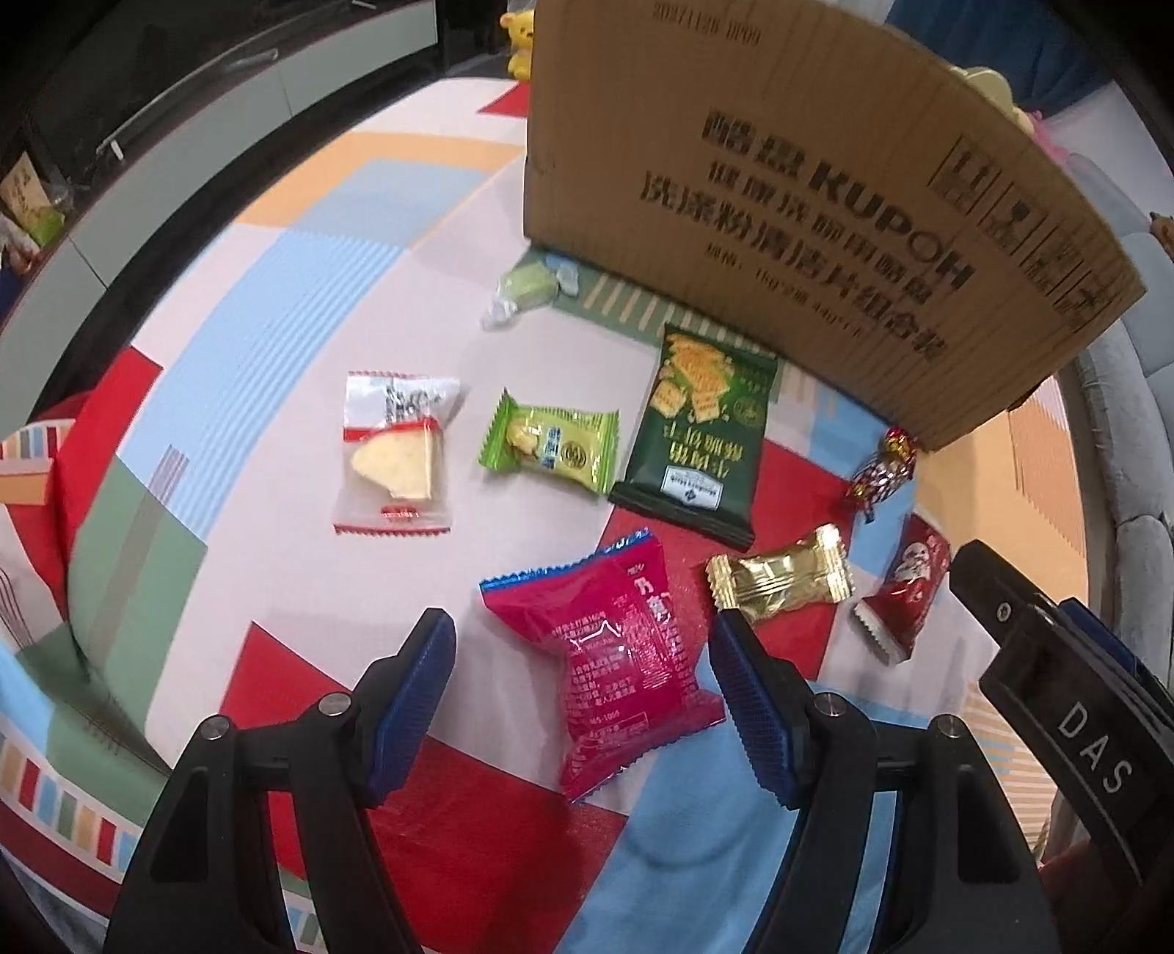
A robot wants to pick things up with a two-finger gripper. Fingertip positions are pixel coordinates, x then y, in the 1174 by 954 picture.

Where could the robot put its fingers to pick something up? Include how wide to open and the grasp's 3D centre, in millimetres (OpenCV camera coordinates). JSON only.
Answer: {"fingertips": [[618, 391], [781, 468]], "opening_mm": 71, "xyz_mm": [46, -26, 168]}

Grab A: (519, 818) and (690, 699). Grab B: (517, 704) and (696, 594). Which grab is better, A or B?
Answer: B

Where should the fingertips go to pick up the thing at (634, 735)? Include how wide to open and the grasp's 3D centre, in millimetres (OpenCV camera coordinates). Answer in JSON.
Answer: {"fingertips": [[517, 696], [696, 622]], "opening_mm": 62, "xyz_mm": [9, 50, 134]}

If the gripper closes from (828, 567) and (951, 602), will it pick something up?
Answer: No

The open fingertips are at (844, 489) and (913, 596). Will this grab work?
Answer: No

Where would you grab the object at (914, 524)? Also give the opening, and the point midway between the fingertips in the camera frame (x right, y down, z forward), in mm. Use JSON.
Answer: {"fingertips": [[876, 547], [928, 618]], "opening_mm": 44, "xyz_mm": [136, 36, 153]}

